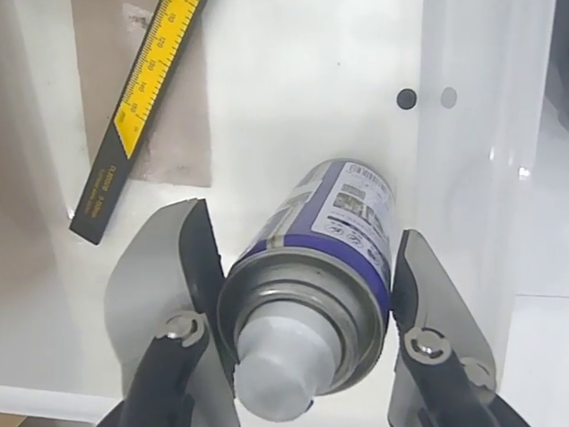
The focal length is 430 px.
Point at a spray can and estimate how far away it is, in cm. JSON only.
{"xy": [304, 302], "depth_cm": 10.3}
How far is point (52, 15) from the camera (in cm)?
17.8
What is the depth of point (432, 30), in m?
0.159
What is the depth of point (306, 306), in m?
0.103
